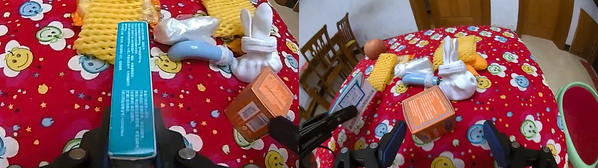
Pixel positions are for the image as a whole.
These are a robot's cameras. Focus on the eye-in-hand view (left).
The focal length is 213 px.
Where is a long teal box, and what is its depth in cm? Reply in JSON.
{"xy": [131, 86], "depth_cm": 10.1}
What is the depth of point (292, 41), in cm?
30.5
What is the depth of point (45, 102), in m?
0.160
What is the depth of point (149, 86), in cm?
10.1
